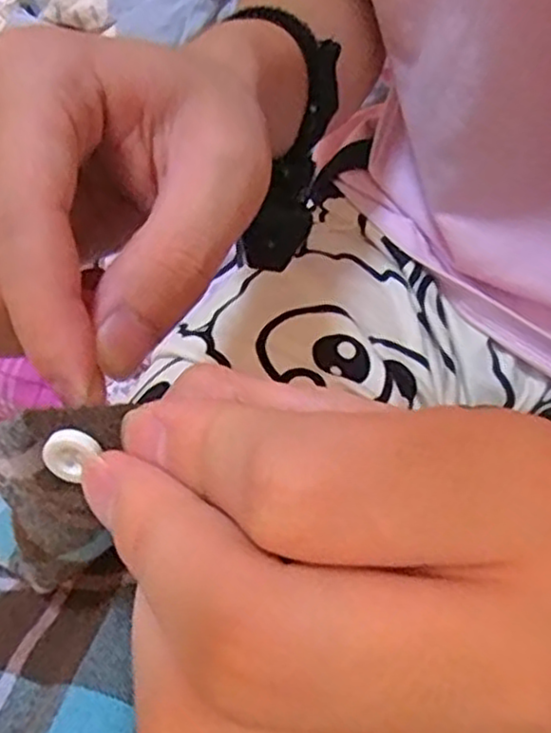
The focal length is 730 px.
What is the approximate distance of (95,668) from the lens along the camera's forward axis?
229 mm

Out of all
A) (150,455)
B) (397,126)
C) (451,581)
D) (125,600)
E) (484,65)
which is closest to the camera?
(451,581)

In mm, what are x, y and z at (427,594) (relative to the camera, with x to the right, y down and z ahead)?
(20, 30, 102)

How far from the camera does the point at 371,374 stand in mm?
346

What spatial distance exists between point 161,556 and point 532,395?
310mm

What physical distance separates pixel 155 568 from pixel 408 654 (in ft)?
0.12

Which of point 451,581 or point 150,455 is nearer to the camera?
point 451,581

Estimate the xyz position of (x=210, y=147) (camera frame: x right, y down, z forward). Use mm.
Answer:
(-16, -53, 171)

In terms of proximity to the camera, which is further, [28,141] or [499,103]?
[499,103]

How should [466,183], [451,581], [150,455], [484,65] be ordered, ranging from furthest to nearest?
[466,183], [484,65], [150,455], [451,581]

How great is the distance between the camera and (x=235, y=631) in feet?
0.31

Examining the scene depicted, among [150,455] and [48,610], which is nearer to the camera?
[150,455]

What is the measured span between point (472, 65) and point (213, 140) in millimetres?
179

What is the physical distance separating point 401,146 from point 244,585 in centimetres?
36.3

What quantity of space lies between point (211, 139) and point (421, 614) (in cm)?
11.8

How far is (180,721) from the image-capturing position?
103mm

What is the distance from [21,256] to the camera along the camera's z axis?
144mm

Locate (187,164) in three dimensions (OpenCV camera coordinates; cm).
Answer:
(-2.1, -4.8, 16.9)

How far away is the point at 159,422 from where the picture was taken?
12.7cm

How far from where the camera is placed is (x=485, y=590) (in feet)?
0.34

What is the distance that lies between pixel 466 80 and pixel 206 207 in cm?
19.5

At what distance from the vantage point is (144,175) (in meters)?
0.17

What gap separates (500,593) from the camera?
0.10m
